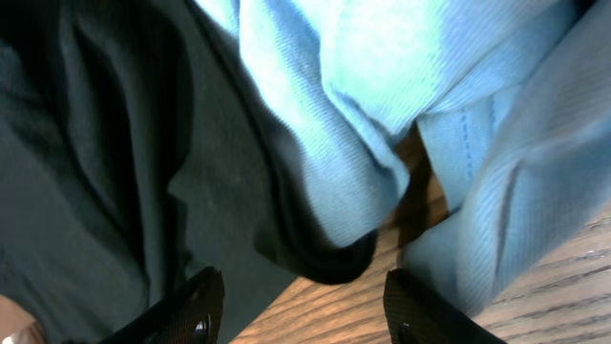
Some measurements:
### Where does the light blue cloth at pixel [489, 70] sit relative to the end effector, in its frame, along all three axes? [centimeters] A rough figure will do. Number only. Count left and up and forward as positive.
[-4, 6, 1]

